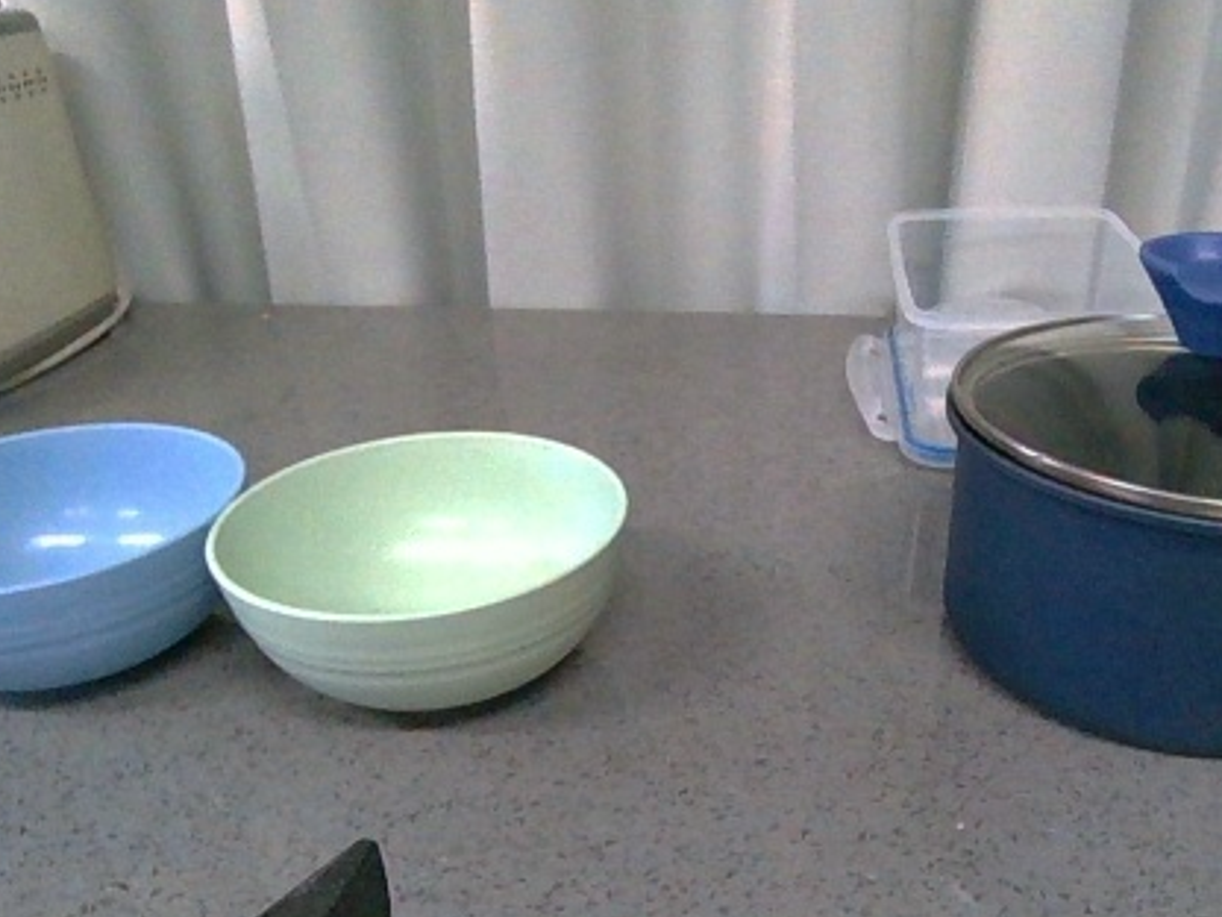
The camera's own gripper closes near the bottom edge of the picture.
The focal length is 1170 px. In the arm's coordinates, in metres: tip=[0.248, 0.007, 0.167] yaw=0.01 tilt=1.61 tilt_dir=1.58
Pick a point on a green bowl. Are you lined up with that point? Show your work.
Green bowl: at (421, 562)
Where the gripper would land if it went straight down: below the picture
Offset right in the picture ≈ -0.137 m
Offset up in the picture ≈ 0.318 m
Picture right, in the arm's axes = (cos(yaw), sin(yaw)) = (cos(0.01), sin(0.01)) = (1.000, 0.010)
Picture up, in the arm's axes = (-sin(yaw), cos(yaw)) = (-0.010, 1.000)
Move = offset right · picture right + offset up · picture up = -0.137 · (1.000, 0.010) + 0.318 · (-0.010, 1.000) = (-0.140, 0.317) m
New position = tip + move = (0.248, 0.007) + (-0.140, 0.317) = (0.108, 0.324) m
Length of the move = √((-0.140)² + 0.317²) = 0.347 m
Lined up (within 0.02 m)? 0.347 ≥ 0.02, so no
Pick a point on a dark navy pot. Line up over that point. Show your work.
Dark navy pot: at (1208, 536)
Where the gripper would land if it went straight down: below the picture
Offset right in the picture ≈ 0.114 m
Offset up in the picture ≈ 0.214 m
Picture right, in the arm's axes = (cos(yaw), sin(yaw)) = (cos(0.01), sin(0.01)) = (1.000, 0.010)
Picture up, in the arm's axes = (-sin(yaw), cos(yaw)) = (-0.010, 1.000)
Move = offset right · picture right + offset up · picture up = 0.114 · (1.000, 0.010) + 0.214 · (-0.010, 1.000) = (0.112, 0.215) m
New position = tip + move = (0.248, 0.007) + (0.112, 0.215) = (0.360, 0.222) m
Length of the move = √(0.112² + 0.215²) = 0.242 m
Lined up already (within 0.02 m)? 0.242 ≥ 0.02, so no
